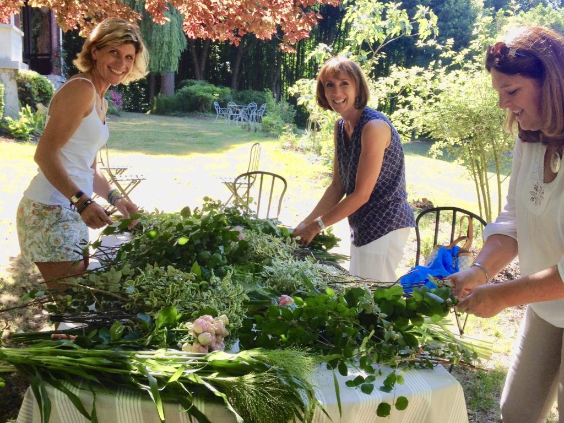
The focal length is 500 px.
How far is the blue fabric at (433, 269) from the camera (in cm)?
195.4
